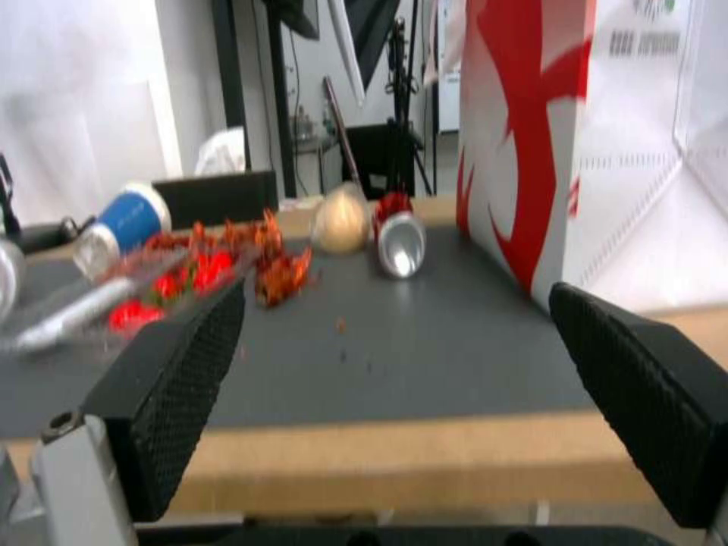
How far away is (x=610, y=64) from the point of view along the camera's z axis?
259 millimetres

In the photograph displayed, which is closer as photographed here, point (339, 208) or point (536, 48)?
point (536, 48)

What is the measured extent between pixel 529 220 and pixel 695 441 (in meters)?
0.28

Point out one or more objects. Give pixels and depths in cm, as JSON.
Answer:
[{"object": "crushed red can", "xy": [396, 234], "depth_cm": 41.7}, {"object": "blue-and-white paper cup", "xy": [126, 220], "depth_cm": 53.5}, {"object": "red-and-white takeout bag", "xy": [576, 128], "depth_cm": 26.6}]

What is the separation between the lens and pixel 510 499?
189 mm

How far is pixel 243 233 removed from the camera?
0.53 metres

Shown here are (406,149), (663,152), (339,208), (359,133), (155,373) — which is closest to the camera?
(155,373)

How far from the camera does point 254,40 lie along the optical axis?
1161 mm

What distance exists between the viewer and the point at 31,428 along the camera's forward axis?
24.7 cm

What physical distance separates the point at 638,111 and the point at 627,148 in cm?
2.0

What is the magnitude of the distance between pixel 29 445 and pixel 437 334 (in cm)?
28.6

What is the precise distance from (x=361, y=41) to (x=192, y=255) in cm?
106.1

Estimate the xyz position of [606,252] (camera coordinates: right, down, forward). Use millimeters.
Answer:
(189, -11, 285)

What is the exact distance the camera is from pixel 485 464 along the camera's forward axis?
0.19 m

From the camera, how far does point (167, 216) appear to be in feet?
1.95

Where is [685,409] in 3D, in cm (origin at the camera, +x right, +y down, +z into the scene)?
(6.3, 2.0, 7.2)

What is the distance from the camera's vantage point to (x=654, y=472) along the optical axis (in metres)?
0.08

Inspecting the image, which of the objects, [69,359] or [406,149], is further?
[406,149]
